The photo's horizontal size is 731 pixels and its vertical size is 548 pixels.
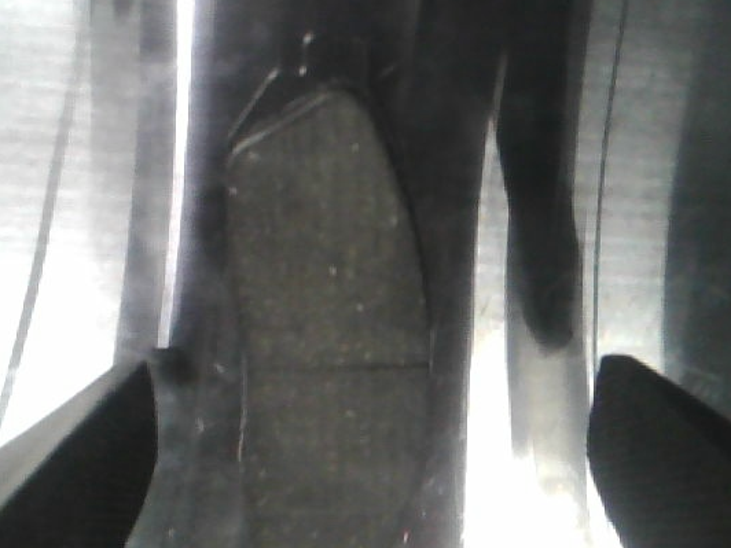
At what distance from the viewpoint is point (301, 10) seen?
0.362ft

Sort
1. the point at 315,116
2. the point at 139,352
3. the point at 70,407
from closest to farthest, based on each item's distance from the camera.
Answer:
the point at 70,407
the point at 315,116
the point at 139,352

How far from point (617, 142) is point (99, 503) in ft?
0.330

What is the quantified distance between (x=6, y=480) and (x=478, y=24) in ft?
0.308

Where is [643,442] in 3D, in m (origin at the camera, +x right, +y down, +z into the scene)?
(0.038, 0.023, 0.094)

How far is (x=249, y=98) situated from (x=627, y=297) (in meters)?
0.081

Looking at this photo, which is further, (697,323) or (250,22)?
(697,323)

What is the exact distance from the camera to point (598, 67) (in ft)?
0.380

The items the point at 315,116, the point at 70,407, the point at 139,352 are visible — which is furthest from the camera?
the point at 139,352

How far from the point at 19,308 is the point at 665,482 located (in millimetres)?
112

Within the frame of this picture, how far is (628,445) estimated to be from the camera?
9.8 cm

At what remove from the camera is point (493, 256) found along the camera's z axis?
12.9 centimetres

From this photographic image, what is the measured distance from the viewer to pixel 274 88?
11.4 centimetres

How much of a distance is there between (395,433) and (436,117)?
0.200 feet

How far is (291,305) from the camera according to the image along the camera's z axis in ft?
0.412

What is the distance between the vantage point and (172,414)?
13.8cm

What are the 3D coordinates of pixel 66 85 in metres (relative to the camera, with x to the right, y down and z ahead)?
(-0.050, -0.031, 0.113)

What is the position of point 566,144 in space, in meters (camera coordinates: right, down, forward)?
(0.036, -0.023, 0.121)

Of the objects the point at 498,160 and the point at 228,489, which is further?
the point at 228,489

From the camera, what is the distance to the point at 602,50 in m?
0.115

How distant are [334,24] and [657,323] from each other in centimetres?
8.5

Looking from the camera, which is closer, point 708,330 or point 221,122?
point 221,122

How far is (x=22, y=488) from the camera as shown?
7.2 cm
